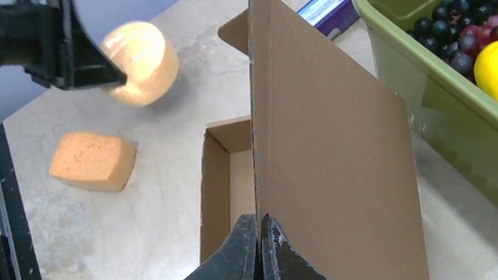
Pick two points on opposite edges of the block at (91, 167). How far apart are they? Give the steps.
Real size ≈ 7.6 cm
Edges: (88, 189), (97, 134)
Size in pixels = √((97 - 88)² + (189 - 134)²) = 56 px
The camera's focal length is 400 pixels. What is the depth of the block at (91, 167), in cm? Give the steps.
Depth = focal length × real size / size in pixels = 400 × 7.6 / 56 = 54.3 cm
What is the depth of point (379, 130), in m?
0.285
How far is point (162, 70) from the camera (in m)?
0.497
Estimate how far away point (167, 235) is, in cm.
47.7
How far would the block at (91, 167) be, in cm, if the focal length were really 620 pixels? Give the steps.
Depth = focal length × real size / size in pixels = 620 × 7.6 / 56 = 84.1 cm
